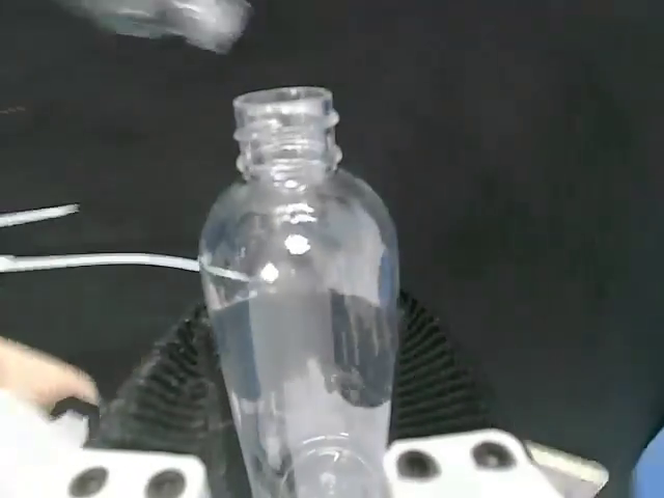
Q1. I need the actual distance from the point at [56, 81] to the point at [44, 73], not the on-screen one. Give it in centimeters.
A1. around 0.5cm

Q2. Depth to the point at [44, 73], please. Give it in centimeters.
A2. around 16.6cm

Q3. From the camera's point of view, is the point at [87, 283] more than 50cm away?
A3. no

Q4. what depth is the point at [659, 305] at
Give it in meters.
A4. around 0.250m

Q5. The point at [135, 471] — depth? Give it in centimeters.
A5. around 7.6cm

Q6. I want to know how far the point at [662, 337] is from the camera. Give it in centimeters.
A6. around 25.9cm

